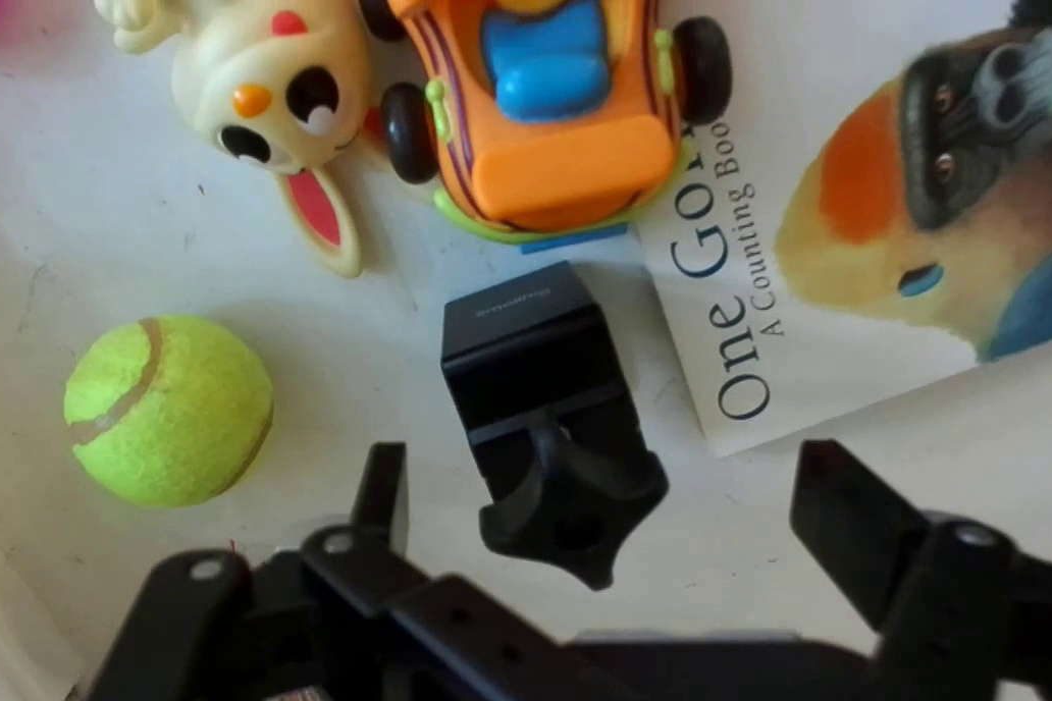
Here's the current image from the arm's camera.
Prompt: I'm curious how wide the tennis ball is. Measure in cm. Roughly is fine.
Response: ~6 cm

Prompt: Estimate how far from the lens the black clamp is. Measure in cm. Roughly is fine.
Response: ~20 cm

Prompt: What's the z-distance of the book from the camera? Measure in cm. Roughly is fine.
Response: ~26 cm

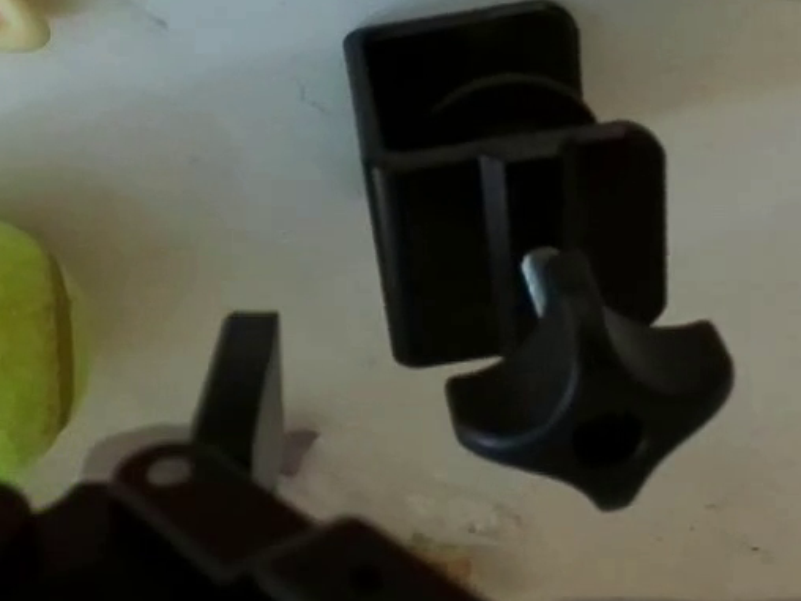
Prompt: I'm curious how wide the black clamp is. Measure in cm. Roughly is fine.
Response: ~5 cm

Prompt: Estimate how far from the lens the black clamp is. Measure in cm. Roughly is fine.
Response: ~20 cm

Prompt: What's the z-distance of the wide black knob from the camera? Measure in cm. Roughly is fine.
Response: ~16 cm

